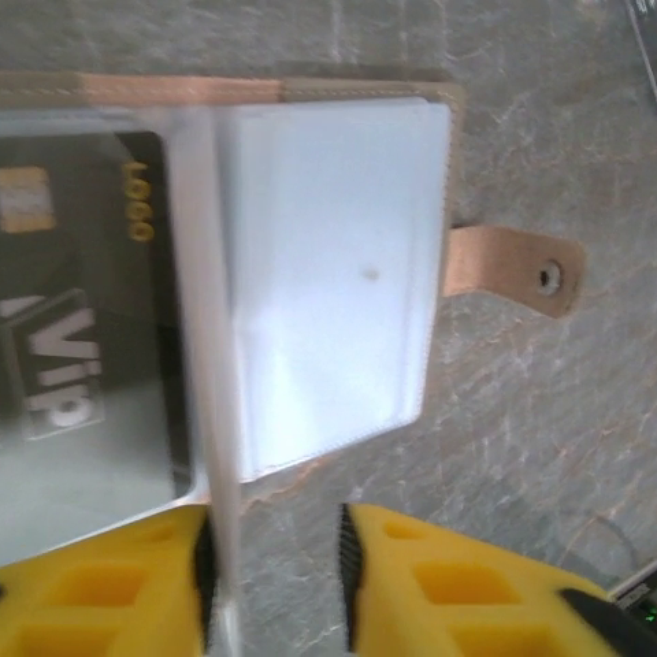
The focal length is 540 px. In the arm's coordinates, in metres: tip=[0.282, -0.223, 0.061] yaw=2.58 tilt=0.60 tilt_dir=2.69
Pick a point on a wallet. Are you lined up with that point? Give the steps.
Wallet: pixel (118, 284)
Where the gripper would land if lowered vertically: (180, 425)
Error right in the image ≈ -0.010 m
Error up in the image ≈ 0.036 m
Image right, in the arm's axes = (cos(yaw), sin(yaw)) = (cos(2.58), sin(2.58)) = (-0.846, 0.533)
Image up, in the arm's axes = (-sin(yaw), cos(yaw)) = (-0.533, -0.846)
Move = error right × image right + error up × image up = -0.010 × (-0.846, 0.533) + 0.036 × (-0.533, -0.846) = (-0.011, -0.036) m
New position = tip + move = (0.282, -0.223) + (-0.011, -0.036) = (0.271, -0.259) m
Length of the move = √((-0.011)² + (-0.036)²) = 0.038 m
Lined up (within 0.02 m)? 0.038 ≥ 0.02, so no
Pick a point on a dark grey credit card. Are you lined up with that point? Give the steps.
Dark grey credit card: pixel (11, 259)
Where the gripper would land if lowered vertically: (180, 425)
Error right in the image ≈ -0.029 m
Error up in the image ≈ 0.043 m
Image right, in the arm's axes = (cos(yaw), sin(yaw)) = (cos(2.58), sin(2.58)) = (-0.846, 0.533)
Image up, in the arm's axes = (-sin(yaw), cos(yaw)) = (-0.533, -0.846)
Move = error right × image right + error up × image up = -0.029 × (-0.846, 0.533) + 0.043 × (-0.533, -0.846) = (0.002, -0.052) m
New position = tip + move = (0.282, -0.223) + (0.002, -0.052) = (0.284, -0.275) m
Length of the move = √(0.002² + (-0.052)²) = 0.052 m
Lined up (within 0.02 m)? 0.052 ≥ 0.02, so no
